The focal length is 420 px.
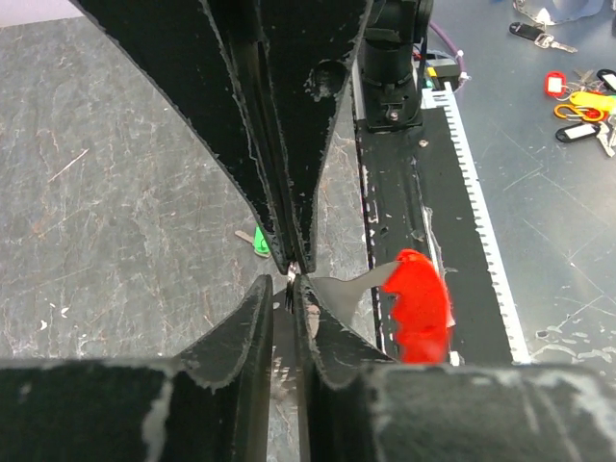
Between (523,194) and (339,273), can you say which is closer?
(339,273)

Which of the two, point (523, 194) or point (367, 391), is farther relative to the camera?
point (523, 194)

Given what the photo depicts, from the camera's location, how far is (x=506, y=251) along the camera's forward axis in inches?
16.93

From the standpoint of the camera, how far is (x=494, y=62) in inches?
22.88

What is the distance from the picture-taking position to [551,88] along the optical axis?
54.0 cm

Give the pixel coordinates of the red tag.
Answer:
(419, 306)

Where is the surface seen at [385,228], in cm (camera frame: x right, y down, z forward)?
(8.3, -0.3, 45.8)

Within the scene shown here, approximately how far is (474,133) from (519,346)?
262mm

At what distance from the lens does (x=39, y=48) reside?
0.709 m

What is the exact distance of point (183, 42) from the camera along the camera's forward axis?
0.240 ft

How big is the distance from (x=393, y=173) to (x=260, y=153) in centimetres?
41.4

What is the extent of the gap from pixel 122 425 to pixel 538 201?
503 millimetres

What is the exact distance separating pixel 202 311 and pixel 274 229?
1.075 ft

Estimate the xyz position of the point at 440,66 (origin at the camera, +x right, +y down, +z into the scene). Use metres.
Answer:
(0.182, -0.227, 0.582)

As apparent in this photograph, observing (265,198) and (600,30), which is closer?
(265,198)

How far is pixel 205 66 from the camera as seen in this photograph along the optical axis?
78mm

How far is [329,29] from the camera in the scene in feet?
0.243

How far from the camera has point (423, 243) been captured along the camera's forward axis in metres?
0.444
